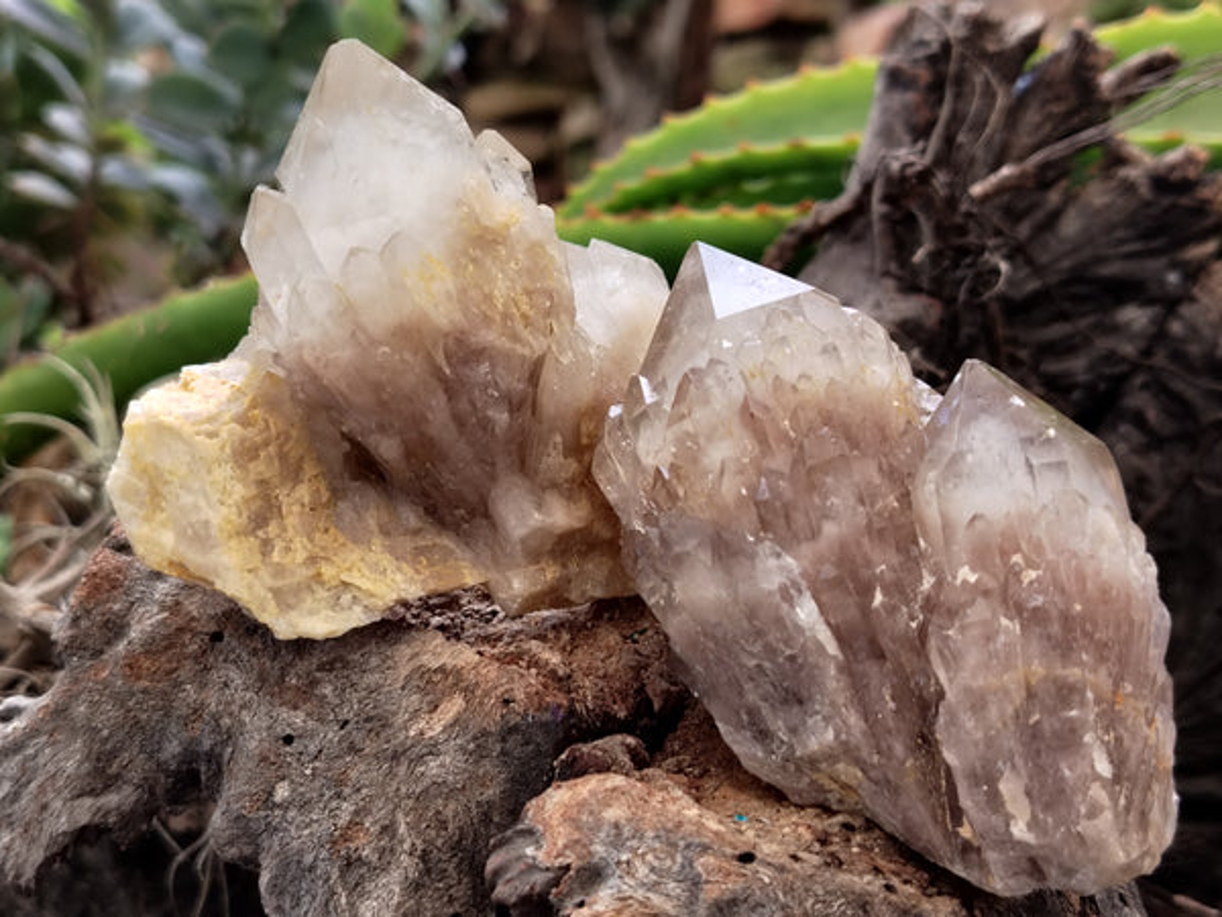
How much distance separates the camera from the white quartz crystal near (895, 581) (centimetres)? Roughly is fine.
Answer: 27 cm
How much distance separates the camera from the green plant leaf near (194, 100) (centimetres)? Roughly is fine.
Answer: 56 cm
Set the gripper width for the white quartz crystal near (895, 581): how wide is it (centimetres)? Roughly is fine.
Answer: 7 cm
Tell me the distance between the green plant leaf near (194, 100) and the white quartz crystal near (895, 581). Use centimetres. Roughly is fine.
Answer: 36 cm
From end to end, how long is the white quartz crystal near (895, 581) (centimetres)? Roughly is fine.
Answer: 11 cm
